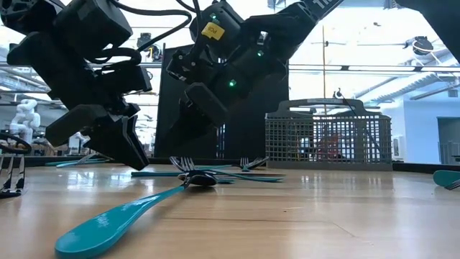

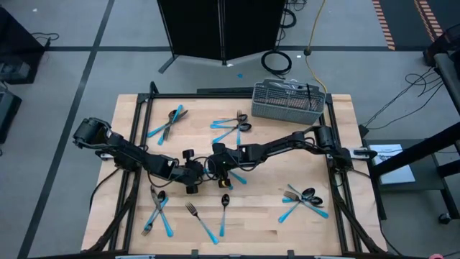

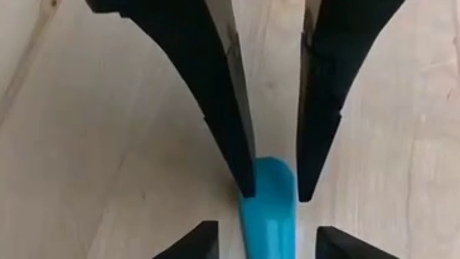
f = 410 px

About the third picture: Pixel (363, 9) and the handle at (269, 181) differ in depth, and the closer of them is pixel (363, 9).
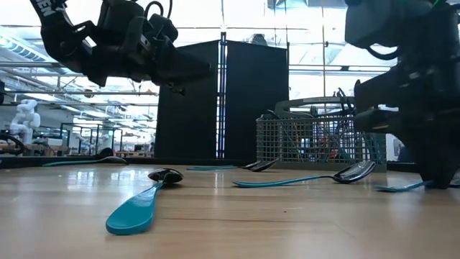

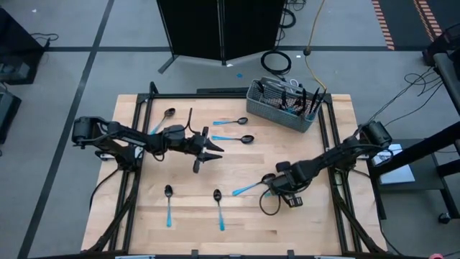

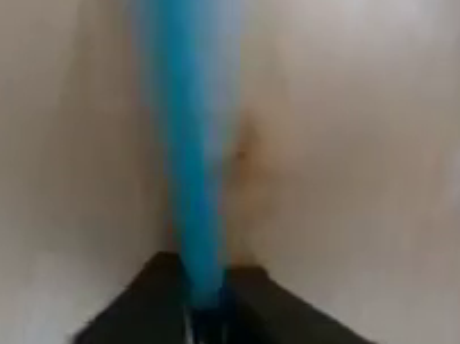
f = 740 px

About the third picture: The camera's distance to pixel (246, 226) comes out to 14.0 centimetres.
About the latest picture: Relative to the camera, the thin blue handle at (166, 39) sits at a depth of 8.7 centimetres.
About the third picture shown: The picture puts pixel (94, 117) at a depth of 16.0 centimetres.
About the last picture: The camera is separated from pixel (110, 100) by 8.9 centimetres.
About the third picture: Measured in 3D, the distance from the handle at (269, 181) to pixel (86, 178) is 6.6 centimetres.
